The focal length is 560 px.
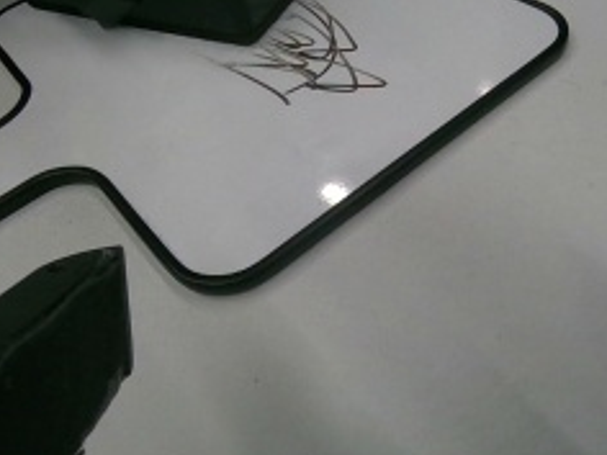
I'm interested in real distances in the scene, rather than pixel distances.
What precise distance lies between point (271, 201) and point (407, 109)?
0.055 meters

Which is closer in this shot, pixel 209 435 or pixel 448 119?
pixel 209 435

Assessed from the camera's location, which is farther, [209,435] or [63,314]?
[209,435]

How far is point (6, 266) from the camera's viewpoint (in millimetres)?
173

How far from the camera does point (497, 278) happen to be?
0.469 feet

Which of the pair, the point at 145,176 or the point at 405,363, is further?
the point at 145,176

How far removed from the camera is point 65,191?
0.188m

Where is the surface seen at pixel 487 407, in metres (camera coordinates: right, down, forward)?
(0.042, 0.041, 0.125)

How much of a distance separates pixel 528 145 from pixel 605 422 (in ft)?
0.276

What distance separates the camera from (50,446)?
0.068m

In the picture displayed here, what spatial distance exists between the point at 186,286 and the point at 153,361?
22mm

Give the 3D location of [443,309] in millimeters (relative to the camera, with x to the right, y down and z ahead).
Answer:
(36, 21, 141)

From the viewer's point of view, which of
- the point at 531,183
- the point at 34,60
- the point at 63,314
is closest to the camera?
the point at 63,314

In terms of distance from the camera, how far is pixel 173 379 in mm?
143

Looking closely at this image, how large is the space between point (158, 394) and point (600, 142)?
5.68 inches

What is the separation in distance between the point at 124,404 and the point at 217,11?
0.465ft

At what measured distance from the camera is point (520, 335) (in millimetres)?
133

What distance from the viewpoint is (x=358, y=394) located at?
0.433 ft

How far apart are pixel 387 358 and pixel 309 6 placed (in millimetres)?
152

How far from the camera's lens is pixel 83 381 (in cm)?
7.4

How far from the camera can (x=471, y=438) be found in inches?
4.78

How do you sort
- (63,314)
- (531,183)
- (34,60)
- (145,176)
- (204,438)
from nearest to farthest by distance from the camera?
(63,314) → (204,438) → (531,183) → (145,176) → (34,60)

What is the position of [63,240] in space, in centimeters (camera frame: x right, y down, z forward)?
(-7.3, 0.4, 17.6)
